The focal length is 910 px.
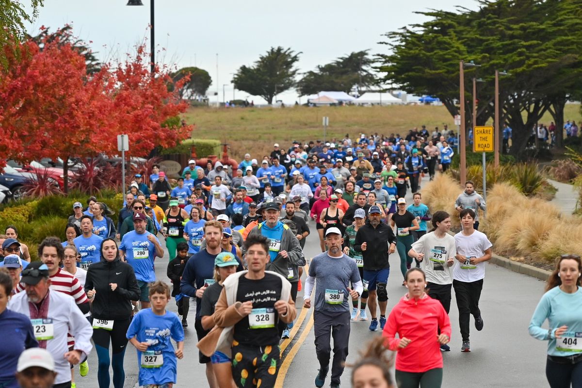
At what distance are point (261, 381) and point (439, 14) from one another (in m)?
48.7

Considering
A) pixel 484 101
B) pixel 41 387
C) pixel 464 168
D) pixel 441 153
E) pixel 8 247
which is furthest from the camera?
pixel 484 101

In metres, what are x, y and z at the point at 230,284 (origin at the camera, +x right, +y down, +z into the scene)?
(-0.49, 0.74, 7.41)

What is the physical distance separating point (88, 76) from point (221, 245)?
85.3 feet

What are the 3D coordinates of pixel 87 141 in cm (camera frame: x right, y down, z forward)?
(-603, -154, 2695)

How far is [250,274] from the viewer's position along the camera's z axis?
7.42 metres

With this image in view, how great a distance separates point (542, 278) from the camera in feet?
59.3

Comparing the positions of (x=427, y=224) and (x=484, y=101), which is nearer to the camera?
(x=427, y=224)

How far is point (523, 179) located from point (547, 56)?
1776 cm

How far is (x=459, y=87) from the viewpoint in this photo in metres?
49.9

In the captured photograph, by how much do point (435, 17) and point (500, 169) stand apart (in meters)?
23.7

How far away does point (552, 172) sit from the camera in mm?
44000

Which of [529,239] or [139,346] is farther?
[529,239]

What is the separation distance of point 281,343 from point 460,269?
265 cm

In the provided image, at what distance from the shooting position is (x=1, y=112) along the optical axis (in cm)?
2406

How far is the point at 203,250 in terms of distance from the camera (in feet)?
33.0

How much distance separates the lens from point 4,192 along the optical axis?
28.3 m

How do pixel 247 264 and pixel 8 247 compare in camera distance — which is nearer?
pixel 247 264

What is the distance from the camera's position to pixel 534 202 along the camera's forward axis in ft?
83.3

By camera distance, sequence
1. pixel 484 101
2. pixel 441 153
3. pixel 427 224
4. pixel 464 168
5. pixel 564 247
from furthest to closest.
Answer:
pixel 484 101
pixel 441 153
pixel 464 168
pixel 427 224
pixel 564 247

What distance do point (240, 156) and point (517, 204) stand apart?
1400 inches

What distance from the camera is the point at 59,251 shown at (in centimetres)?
911

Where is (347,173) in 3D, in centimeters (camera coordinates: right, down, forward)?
(166, -61, 2694)
